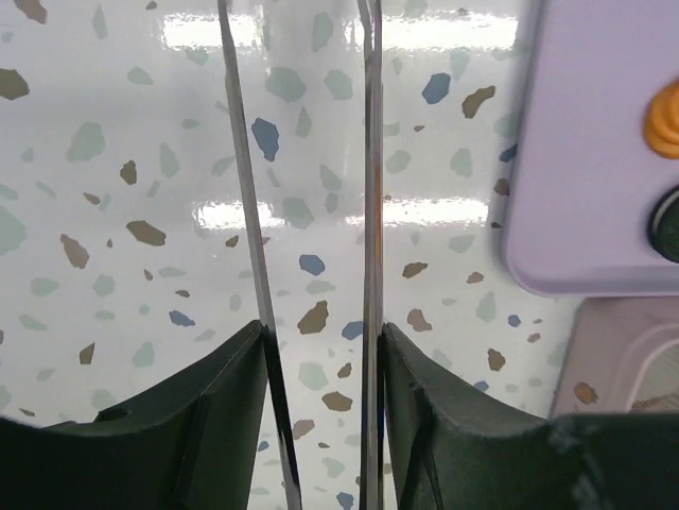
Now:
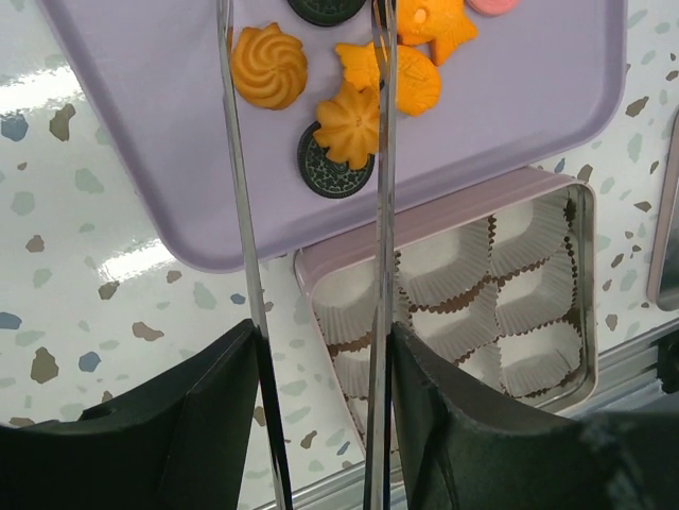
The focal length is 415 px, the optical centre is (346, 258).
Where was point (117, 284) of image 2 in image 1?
[424, 266]
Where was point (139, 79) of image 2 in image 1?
[568, 86]
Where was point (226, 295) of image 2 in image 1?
[506, 314]
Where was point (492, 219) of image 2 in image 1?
out of view
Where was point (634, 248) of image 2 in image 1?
out of view
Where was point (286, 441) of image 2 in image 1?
hidden
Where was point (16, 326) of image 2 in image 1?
[316, 272]
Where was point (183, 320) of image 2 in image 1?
[455, 322]
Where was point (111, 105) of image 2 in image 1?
[531, 101]
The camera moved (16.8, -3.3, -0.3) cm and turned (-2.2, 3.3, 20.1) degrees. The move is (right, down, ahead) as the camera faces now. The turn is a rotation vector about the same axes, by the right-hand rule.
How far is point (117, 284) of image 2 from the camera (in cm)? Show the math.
Match in image 1: (424, 266)
Lens distortion: small
Without the rotation = (424, 266) rotated by (2.2, -3.3, -20.1) degrees = (395, 227)
Shift in x = 395 - 117 = 278 px
Pixels from centre = 395 - 346 = 49 px
Depth = (focal length * move right - pixels from centre * move ahead) / shift = (415 * 16.8 - 49 * (-0.3)) / 278 = (6972 - (-14.7)) / 278 = 6986.7 / 278 = 25.1 cm
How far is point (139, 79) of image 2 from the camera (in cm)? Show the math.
Match in image 1: (568, 86)
Lens distortion: small
Without the rotation = (568, 86) rotated by (2.2, -3.3, -20.1) degrees = (469, 10)
Shift in x = 469 - 139 = 330 px
Pixels from centre = 469 - 346 = 123 px
Depth = (focal length * move right - pixels from centre * move ahead) / shift = (415 * 16.8 - 123 * (-0.3)) / 330 = (6972 - (-36.9)) / 330 = 7008.9 / 330 = 21.2 cm
